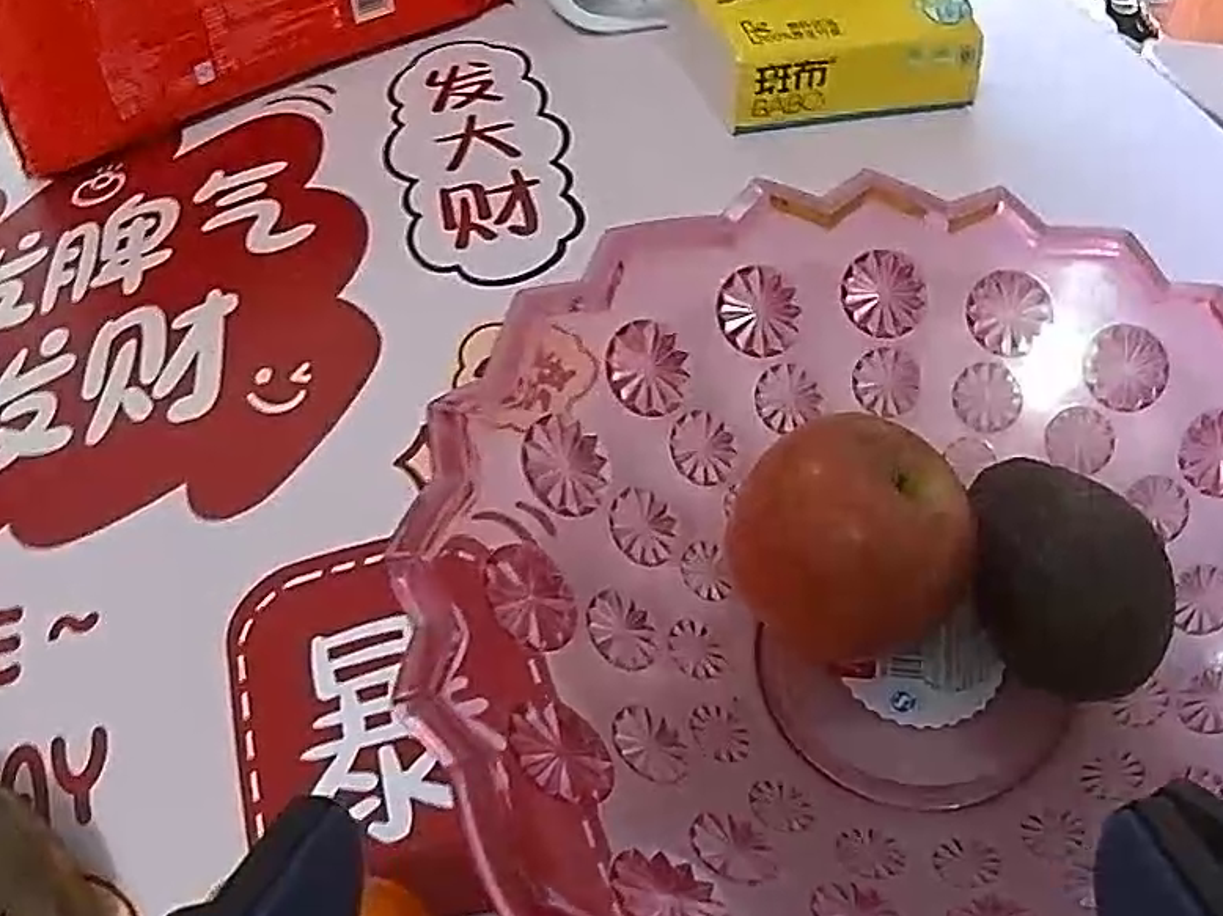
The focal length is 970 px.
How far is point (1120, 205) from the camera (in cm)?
41.6
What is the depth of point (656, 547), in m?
0.277
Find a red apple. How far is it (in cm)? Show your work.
Location: (849, 539)
Edge pixels: (754, 613), (947, 462)
Apparent size = sqrt((947 - 754)**2 + (613 - 462)**2) = 245 px
True size ~ 6.5 cm
Distance = focal length * true size / apparent size = 970 * 6.5 / 245 = 25.7 cm
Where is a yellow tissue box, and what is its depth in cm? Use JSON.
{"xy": [884, 36], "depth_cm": 40.2}
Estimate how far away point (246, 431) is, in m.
0.323
